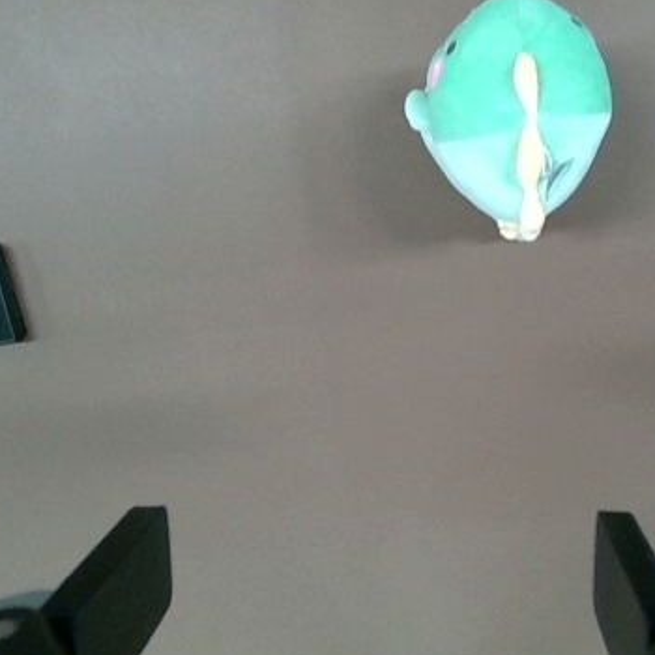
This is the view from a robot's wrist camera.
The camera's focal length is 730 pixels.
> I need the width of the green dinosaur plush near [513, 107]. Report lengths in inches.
Just about 4.4 inches.
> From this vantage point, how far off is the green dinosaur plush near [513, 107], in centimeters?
It's 37.4 centimeters away.
